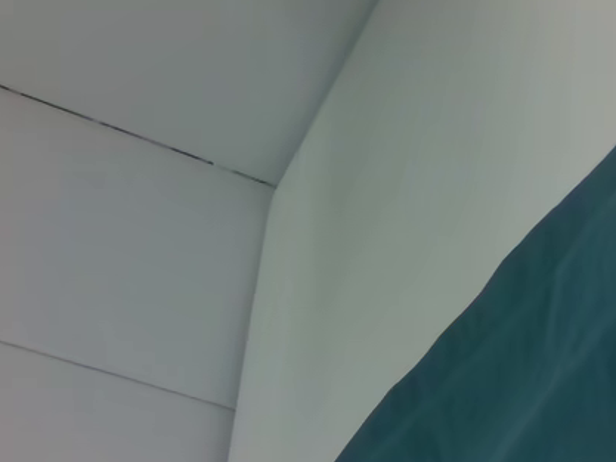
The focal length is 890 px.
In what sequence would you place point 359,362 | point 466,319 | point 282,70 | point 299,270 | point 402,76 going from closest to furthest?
point 466,319
point 359,362
point 402,76
point 299,270
point 282,70

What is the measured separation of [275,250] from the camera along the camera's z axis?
1.217 metres

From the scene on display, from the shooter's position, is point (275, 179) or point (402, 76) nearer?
point (402, 76)

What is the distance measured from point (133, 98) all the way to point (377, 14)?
383 mm

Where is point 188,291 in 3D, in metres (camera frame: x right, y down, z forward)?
(-0.162, 0.082, 1.207)

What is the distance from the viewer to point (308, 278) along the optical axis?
38.64 inches

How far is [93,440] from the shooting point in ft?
3.390

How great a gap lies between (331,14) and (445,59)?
397 millimetres

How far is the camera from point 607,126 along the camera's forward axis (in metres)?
0.465

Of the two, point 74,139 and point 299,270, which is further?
point 74,139

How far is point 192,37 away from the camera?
1188 millimetres

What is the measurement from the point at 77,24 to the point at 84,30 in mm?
12

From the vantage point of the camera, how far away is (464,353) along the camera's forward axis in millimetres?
534

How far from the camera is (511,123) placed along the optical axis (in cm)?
58.5

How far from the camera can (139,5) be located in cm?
116.2

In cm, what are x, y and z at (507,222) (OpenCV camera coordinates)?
(12.0, -0.5, 54.1)

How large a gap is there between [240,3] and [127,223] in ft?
1.094
